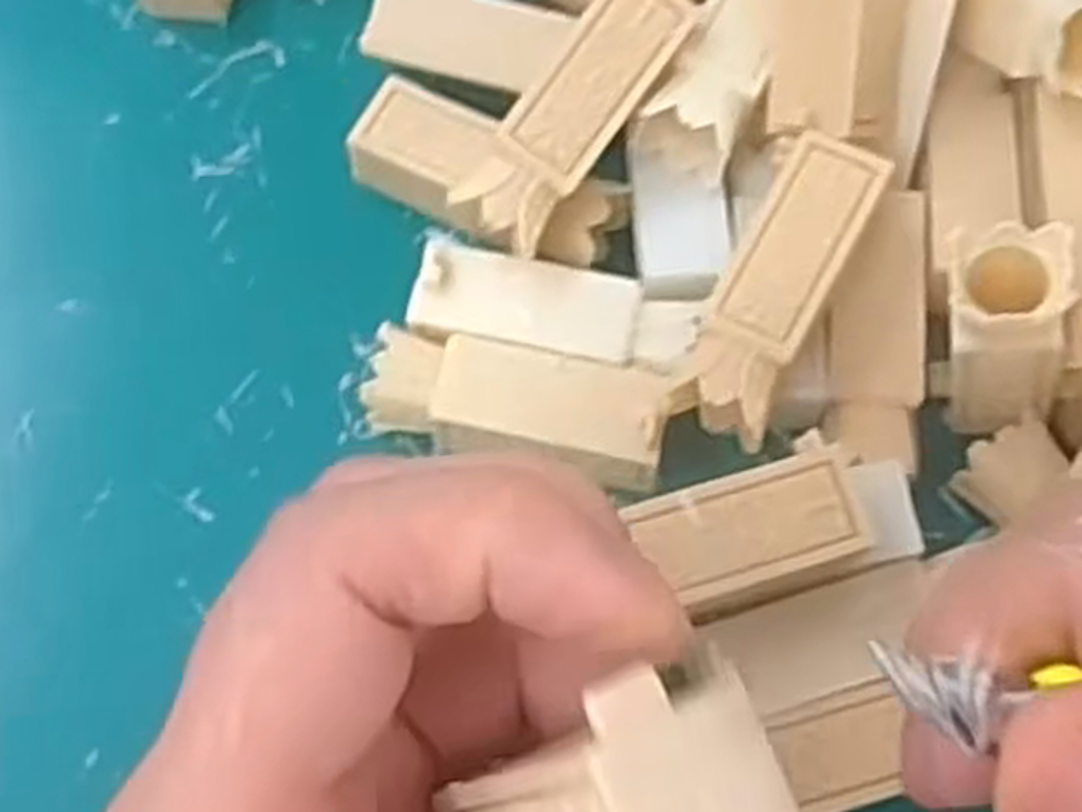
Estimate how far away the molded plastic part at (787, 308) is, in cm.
26.2
